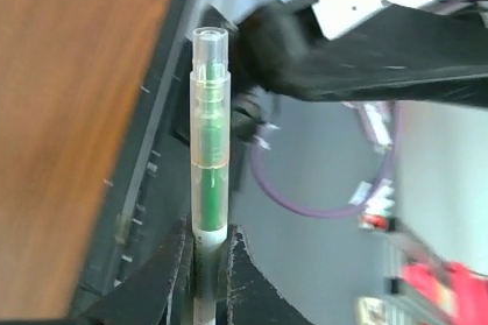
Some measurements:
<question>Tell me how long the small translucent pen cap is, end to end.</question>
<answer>1.2 centimetres.</answer>
